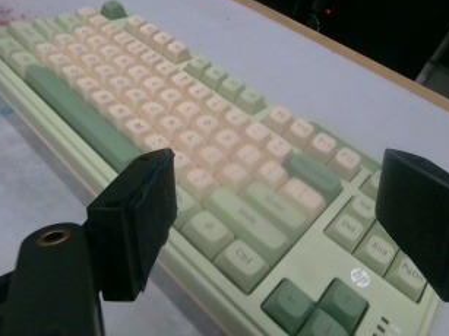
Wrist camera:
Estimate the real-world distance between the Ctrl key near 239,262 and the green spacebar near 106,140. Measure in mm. 107 millimeters
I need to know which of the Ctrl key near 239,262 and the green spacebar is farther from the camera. The green spacebar
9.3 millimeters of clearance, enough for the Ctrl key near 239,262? No
